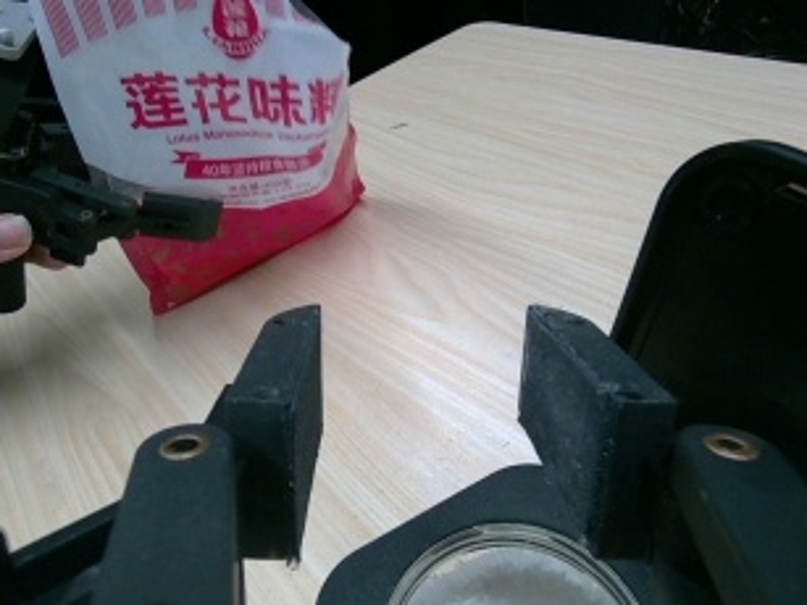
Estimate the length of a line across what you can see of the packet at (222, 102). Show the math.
Physical size ≈ 13.6 cm
Endpoints: (88, 162), (347, 47)
Apparent size = √((347 − 88)² + (162 − 47)²) = 283 px
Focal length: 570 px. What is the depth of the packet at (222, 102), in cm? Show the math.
Depth = focal length × physical size / apparent size = 570 × 13.6 / 283 = 27.4 cm
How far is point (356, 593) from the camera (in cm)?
13.0
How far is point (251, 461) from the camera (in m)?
0.07
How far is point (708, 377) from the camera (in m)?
0.11
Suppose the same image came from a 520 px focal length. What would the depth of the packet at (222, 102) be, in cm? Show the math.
Depth = focal length × physical size / apparent size = 520 × 13.6 / 283 = 25.0 cm
